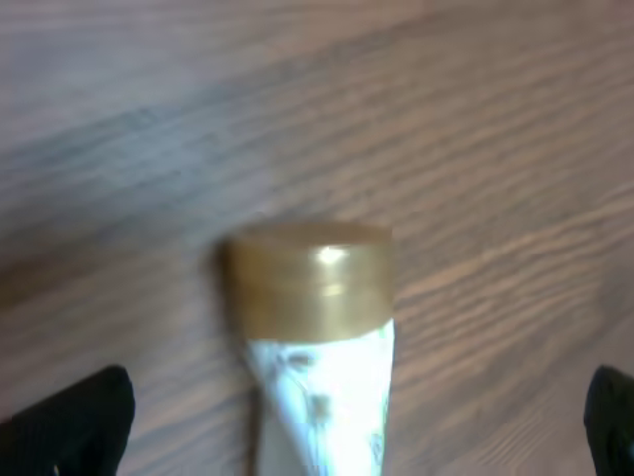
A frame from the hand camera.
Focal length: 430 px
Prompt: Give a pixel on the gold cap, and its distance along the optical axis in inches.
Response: x=311, y=277, 4.8 in

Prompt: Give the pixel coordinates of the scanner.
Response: This photo doesn't show any scanner.

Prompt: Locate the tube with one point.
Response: x=322, y=396

